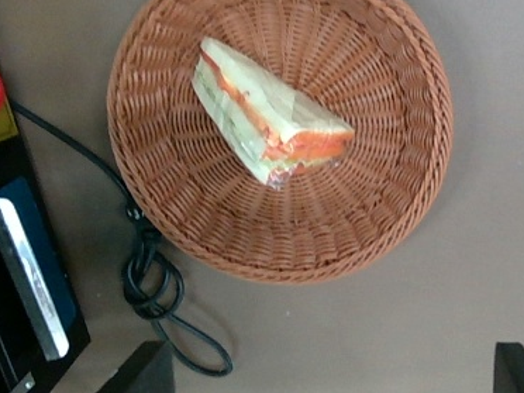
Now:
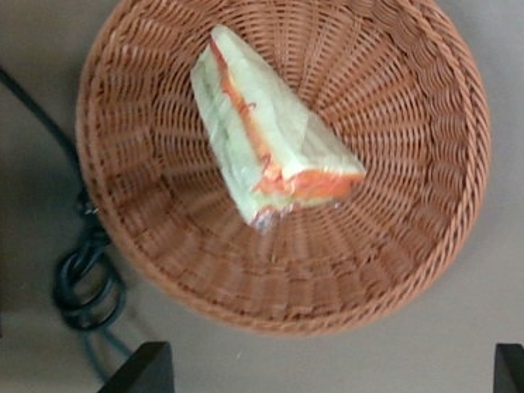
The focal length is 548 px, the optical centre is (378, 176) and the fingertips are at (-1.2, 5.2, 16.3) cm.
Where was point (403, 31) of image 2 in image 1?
[355, 6]
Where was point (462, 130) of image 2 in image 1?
[422, 75]
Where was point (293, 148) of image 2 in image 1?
[285, 118]
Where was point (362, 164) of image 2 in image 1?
[349, 124]
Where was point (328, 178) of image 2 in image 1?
[321, 137]
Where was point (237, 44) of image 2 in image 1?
[223, 49]
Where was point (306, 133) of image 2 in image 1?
[294, 106]
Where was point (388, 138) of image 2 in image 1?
[365, 98]
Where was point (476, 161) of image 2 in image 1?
[439, 98]
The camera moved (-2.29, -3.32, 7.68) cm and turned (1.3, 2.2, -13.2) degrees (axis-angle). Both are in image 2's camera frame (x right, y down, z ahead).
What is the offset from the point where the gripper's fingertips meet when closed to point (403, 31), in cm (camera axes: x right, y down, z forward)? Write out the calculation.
Match in image 1: (355, 6)
Lens distortion: small
Corrected for the turn = (355, 6) rotated by (-1.3, -2.2, 13.2) degrees = (372, 16)
Parallax in x = 372 - 403 = -31 px
Pixels from centre = 372 - 378 = -6 px
Depth = (focal length × move right - pixels from centre × move ahead) / parallax = (548 × (-2.29) - (-6) × 7.68) / (-31) = (-1254.92 - (-46.08)) / (-31) = -1208.84 / (-31) = 39.0 cm
Right of the camera = (x - centre x) × depth / focal length = (403 - 378) × 39.0 / 548 = 1.8 cm
Down from the camera = (y - centre y) × depth / focal length = (31 - 176) × 39.0 / 548 = -10.3 cm
From the fingertips = (right, down, depth) - fingertips = (1.8, -10.3, 39.0) - (-1.2, 5.2, 16.3) = (3.0, -15.5, 22.7) cm
Between the fingers? no
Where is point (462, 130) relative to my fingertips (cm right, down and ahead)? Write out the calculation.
Match in image 1: (422, 75)
Lens distortion: small
Corrected for the turn = (422, 75) rotated by (-1.3, -2.2, 13.2) degrees = (421, 98)
Parallax in x = 421 - 462 = -41 px
Pixels from centre = 421 - 378 = 43 px
Depth = (focal length × move right - pixels from centre × move ahead) / parallax = (548 × (-2.29) - 43 × 7.68) / (-41) = (-1254.92 - 330.24) / (-41) = -1585.16 / (-41) = 38.7 cm
Right of the camera = (x - centre x) × depth / focal length = (462 - 378) × 38.7 / 548 = 5.9 cm
Down from the camera = (y - centre y) × depth / focal length = (130 - 176) × 38.7 / 548 = -3.2 cm
From the fingertips = (right, down, depth) - fingertips = (5.9, -3.2, 38.7) - (-1.2, 5.2, 16.3) = (7.1, -8.4, 22.4) cm
Between the fingers? no
